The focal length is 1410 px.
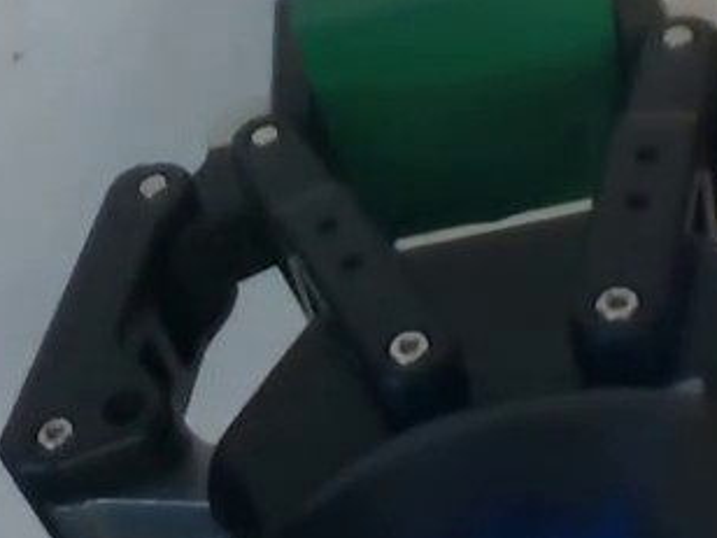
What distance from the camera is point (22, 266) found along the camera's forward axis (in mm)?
466

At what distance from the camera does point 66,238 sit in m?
0.456

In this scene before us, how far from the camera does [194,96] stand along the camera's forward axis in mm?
415

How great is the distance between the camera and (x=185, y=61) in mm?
406

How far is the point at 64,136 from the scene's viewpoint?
1.402ft

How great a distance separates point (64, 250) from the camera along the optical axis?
0.460 metres

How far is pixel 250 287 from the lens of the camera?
1.533ft

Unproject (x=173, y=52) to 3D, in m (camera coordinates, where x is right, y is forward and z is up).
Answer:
(-0.053, 0.404, 0.063)

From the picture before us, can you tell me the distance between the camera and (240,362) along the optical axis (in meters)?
0.492

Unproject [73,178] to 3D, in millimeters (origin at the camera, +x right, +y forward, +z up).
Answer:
(-89, 438, 28)

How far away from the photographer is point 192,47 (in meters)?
0.402

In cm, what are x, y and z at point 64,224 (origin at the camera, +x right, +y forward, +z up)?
(-9.5, 45.2, 1.4)
